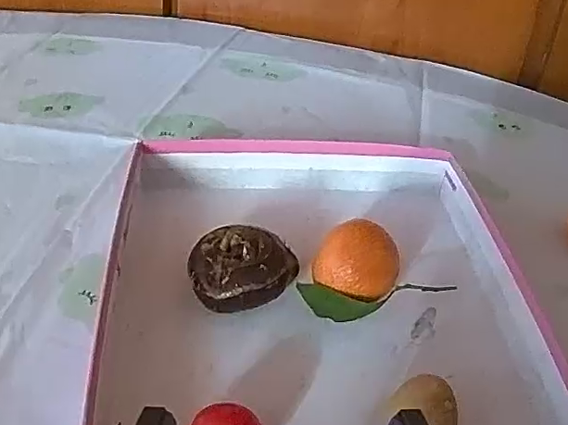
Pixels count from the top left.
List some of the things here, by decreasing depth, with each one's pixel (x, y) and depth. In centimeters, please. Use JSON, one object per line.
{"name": "green leaf", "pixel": [325, 302], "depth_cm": 25.6}
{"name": "orange fruit", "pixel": [358, 258], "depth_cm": 24.7}

